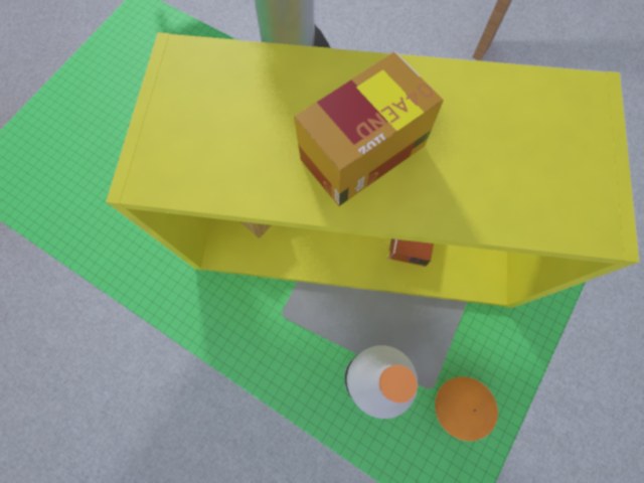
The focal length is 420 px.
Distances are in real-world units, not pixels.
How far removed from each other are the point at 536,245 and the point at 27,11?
260.6cm

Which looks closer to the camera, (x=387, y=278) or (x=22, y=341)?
(x=387, y=278)

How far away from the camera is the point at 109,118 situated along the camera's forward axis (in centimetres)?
78.6

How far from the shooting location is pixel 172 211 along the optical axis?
16.63 inches

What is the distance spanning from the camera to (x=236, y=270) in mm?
675

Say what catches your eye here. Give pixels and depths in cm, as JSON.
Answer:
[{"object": "bottle", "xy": [389, 381], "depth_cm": 34.6}, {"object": "box", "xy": [366, 127], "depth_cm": 34.9}]

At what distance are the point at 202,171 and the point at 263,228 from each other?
0.835 ft

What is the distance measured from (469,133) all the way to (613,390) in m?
1.494

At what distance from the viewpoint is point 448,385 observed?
57.8 centimetres

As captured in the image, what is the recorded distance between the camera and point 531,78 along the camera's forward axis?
0.451 metres

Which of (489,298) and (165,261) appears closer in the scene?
(489,298)

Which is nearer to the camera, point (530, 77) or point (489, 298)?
point (530, 77)

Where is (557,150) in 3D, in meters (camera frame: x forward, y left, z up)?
(0.424, -0.241, 0.093)

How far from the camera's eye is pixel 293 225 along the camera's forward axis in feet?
1.365

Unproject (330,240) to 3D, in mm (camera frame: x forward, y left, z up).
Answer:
(686, -14, 1)

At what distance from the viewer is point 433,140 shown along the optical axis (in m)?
0.431

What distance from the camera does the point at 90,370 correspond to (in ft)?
5.009

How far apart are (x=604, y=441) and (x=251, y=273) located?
1.453 metres
